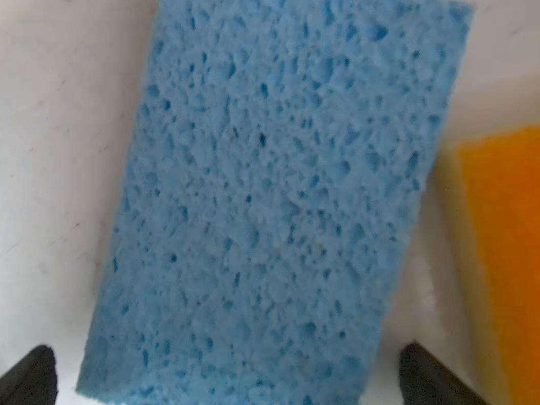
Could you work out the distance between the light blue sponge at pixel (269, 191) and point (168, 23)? In the real scene, the light blue sponge at pixel (269, 191) and point (168, 23) are separated by 0.049 meters, point to point.
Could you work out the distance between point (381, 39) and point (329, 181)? In the real scene, point (381, 39) and point (329, 181) are separated by 0.034 meters, point to point.
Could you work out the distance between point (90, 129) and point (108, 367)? In the real scene, point (90, 129) and point (108, 367) are separated by 0.066 meters, point to point.
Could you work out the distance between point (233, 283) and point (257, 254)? In the real scene, point (233, 283) and point (257, 254) are separated by 0.010 meters, point to point.
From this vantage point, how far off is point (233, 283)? Point (233, 283) sits 0.094 meters from the camera.
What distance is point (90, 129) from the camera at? The camera sees point (90, 129) at a depth of 0.103 meters.
